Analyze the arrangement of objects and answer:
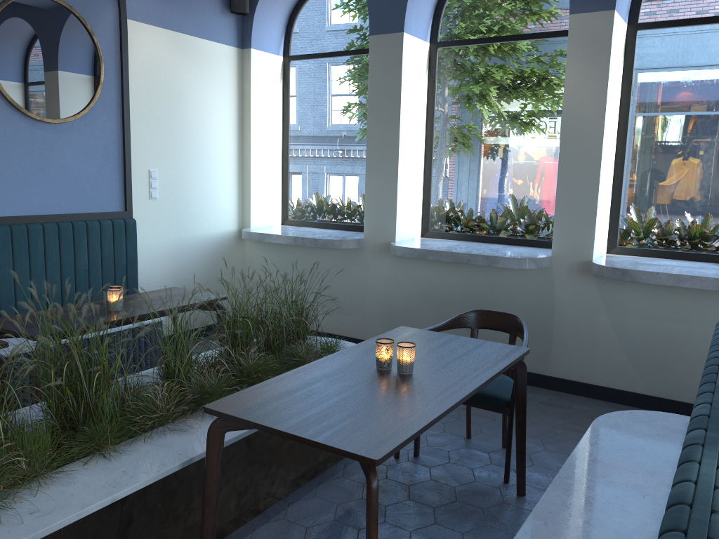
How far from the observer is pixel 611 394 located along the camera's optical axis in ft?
14.5

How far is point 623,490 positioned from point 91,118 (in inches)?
167

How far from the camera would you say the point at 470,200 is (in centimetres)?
536

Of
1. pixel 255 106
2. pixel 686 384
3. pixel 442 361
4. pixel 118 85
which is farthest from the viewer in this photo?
pixel 255 106

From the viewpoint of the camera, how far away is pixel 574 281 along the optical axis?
4.48 meters

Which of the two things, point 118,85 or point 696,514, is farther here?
point 118,85

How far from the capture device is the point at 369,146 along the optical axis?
5.25 metres

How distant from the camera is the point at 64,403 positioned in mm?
2313

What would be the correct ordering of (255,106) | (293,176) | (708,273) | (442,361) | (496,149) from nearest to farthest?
(442,361)
(708,273)
(496,149)
(255,106)
(293,176)

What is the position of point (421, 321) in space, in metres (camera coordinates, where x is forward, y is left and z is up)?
(5.18, -0.52, -0.43)

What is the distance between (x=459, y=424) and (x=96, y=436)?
231 cm

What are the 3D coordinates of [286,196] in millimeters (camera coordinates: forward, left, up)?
(6397, 754, 747)

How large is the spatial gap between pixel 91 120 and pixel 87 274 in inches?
45.0

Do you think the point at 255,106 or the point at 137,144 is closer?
the point at 137,144

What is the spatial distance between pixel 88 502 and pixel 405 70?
405 cm

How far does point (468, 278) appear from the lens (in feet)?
16.1

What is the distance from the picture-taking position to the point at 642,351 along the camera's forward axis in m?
4.29

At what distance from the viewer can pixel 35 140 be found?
4.29 m

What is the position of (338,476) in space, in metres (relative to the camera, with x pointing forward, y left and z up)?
(3.23, 0.11, -1.08)

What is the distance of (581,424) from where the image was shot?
400 centimetres

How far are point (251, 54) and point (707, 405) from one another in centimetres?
513

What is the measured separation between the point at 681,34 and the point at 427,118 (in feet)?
6.59

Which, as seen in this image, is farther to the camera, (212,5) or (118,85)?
(212,5)
